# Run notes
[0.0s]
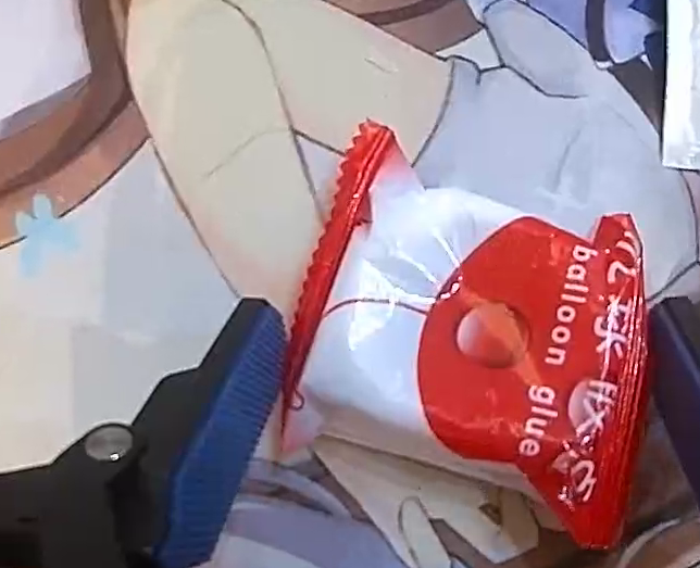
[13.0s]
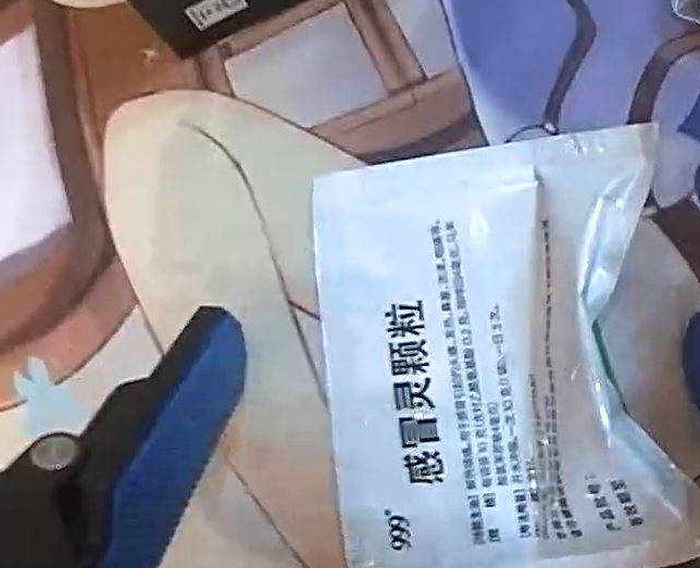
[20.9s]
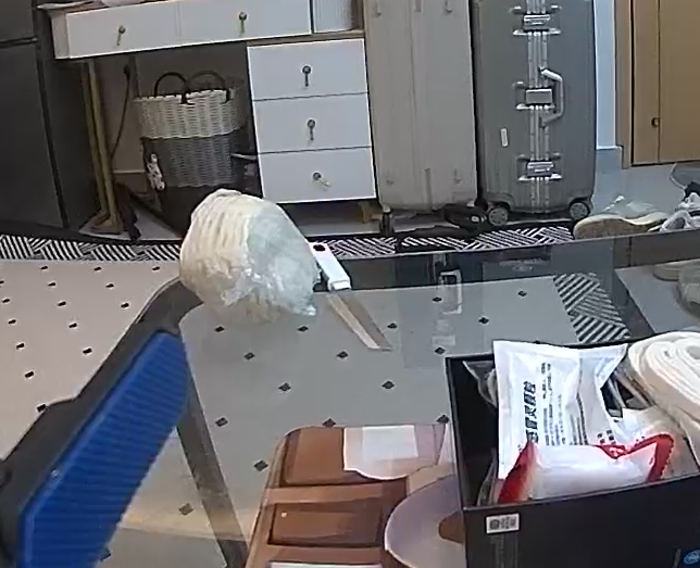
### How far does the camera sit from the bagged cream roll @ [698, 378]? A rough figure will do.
Approximately 28cm.

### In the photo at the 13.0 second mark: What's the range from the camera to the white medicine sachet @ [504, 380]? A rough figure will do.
Approximately 13cm.

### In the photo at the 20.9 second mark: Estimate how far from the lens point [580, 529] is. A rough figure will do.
Approximately 25cm.

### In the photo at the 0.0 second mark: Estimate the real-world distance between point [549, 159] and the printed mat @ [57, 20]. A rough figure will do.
Approximately 14cm.

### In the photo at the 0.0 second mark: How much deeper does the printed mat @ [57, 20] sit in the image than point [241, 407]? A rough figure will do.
Approximately 6cm.

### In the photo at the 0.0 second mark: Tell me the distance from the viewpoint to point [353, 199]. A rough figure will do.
Approximately 12cm.

